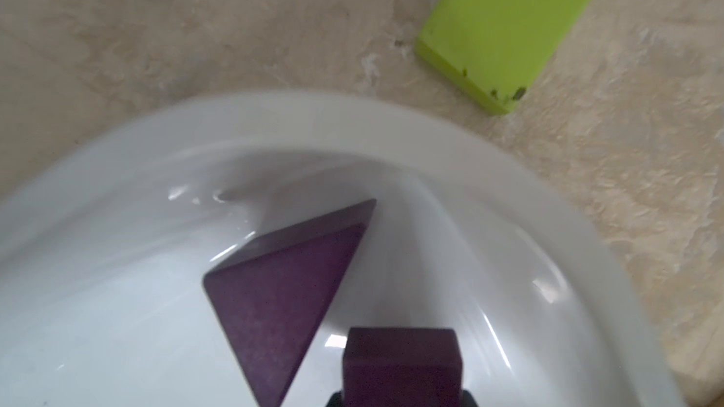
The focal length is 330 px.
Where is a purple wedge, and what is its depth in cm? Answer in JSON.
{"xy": [283, 299], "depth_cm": 7.6}
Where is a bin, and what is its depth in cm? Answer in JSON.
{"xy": [607, 258], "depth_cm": 10.5}
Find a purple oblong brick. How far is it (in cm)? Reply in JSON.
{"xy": [400, 381], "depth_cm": 7.4}
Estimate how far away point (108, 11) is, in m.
0.088
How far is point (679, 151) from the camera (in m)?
0.096
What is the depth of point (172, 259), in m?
0.100
